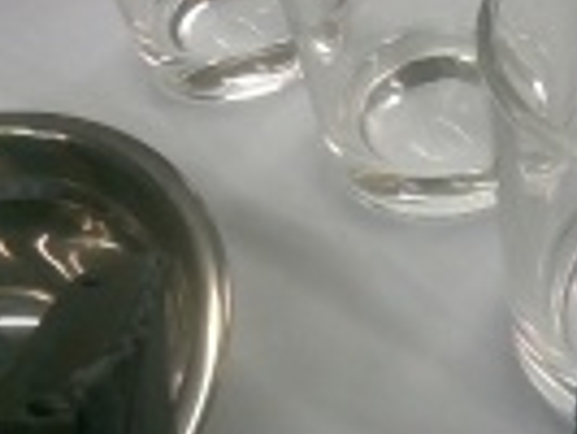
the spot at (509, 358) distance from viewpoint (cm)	20.9
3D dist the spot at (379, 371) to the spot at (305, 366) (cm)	1.7
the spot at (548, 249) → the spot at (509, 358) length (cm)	5.7
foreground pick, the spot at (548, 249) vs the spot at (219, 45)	spot at (548, 249)
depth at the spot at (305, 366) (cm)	21.8
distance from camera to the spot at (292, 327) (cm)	22.6
